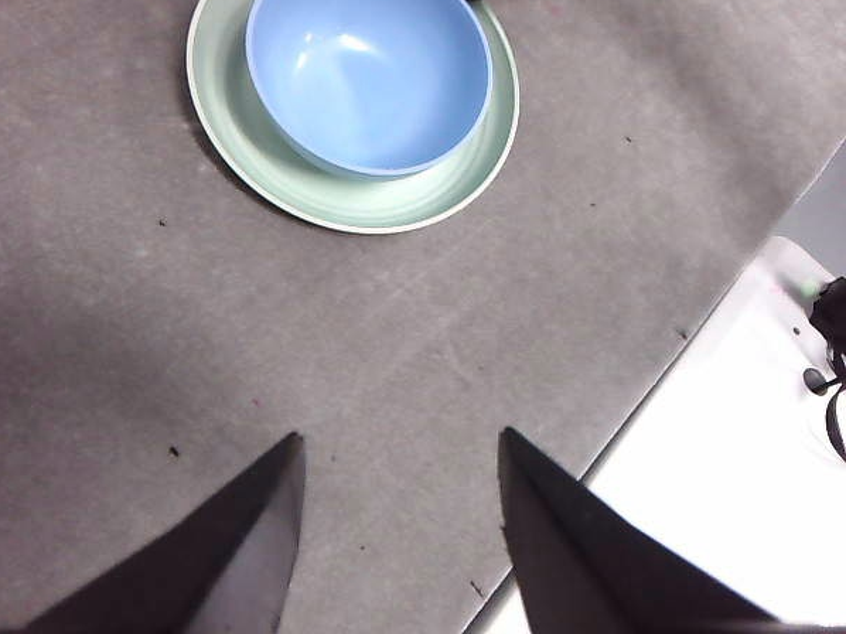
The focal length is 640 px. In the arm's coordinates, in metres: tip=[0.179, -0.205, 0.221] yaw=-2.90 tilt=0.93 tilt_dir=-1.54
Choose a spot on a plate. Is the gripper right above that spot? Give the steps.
Plate: pixel (367, 200)
Where the gripper would land: (287, 585)
Gap right in the picture: about 0.026 m
Gap up in the picture: about 0.212 m
Picture right, in the arm's axes = (cos(yaw), sin(yaw)) = (cos(-2.90), sin(-2.90)) = (-0.971, -0.239)
Picture up, in the arm's axes = (-sin(yaw), cos(yaw)) = (0.239, -0.971)
Move = gap right * picture right + gap up * picture up = 0.026 * (-0.971, -0.239) + 0.212 * (0.239, -0.971) = (0.025, -0.212) m
New position = tip + move = (0.179, -0.205) + (0.025, -0.212) = (0.204, -0.417) m
Length of the move = sqrt(0.025^2 + (-0.212)^2) = 0.213 m
Lined up (within 0.02 m)? 0.213 >= 0.02, so no
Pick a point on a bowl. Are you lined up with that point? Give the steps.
Bowl: pixel (368, 61)
Where the gripper would land: (287, 585)
Gap right in the picture: about 0.021 m
Gap up in the picture: about 0.318 m
Picture right, in the arm's axes = (cos(yaw), sin(yaw)) = (cos(-2.90), sin(-2.90)) = (-0.971, -0.239)
Picture up, in the arm's axes = (-sin(yaw), cos(yaw)) = (0.239, -0.971)
Move = gap right * picture right + gap up * picture up = 0.021 * (-0.971, -0.239) + 0.318 * (0.239, -0.971) = (0.056, -0.314) m
New position = tip + move = (0.179, -0.205) + (0.056, -0.314) = (0.235, -0.519) m
Length of the move = sqrt(0.056^2 + (-0.314)^2) = 0.319 m
Lined up (within 0.02 m)? 0.319 >= 0.02, so no
